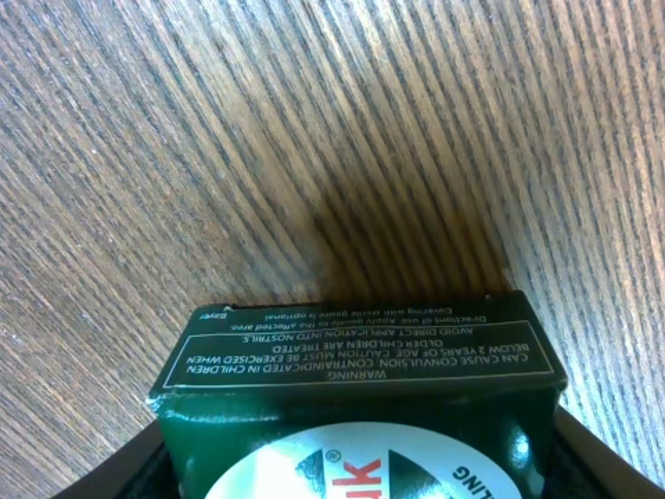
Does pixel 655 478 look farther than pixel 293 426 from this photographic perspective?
Yes

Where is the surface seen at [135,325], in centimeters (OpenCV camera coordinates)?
(-4.0, 1.5, 9.4)

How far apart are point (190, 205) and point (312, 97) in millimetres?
29

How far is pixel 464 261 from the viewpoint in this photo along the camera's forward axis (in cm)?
8.5

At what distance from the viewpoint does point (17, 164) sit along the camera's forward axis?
0.270ft

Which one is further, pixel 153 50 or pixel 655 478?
pixel 655 478

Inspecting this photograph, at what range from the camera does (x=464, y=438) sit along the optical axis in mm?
66

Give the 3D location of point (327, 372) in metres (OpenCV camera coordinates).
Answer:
(-0.001, 0.019, 0.071)

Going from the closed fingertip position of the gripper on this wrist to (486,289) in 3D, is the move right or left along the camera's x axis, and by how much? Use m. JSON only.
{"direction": "right", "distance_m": 0.024}

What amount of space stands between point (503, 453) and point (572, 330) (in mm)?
36

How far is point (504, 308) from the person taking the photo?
8.1cm

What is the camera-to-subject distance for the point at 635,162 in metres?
0.076

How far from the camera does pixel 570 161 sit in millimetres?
77

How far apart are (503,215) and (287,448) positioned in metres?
0.054

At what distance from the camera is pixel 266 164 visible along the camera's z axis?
0.262 feet

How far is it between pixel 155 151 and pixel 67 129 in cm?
1.5

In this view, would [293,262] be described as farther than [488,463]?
Yes

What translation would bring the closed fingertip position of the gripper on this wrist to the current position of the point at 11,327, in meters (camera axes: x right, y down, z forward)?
(-0.071, -0.018, 0.001)

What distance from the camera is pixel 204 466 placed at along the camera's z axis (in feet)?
0.229

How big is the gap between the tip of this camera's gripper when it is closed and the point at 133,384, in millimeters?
50

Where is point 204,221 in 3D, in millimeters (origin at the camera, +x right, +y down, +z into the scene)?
(-23, -5, 84)

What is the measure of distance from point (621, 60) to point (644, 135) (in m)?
0.014

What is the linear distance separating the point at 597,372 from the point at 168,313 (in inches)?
3.61

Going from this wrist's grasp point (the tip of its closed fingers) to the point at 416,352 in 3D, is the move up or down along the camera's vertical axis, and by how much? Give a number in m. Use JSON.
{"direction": "up", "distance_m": 0.017}

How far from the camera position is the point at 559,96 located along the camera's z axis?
7.3 centimetres
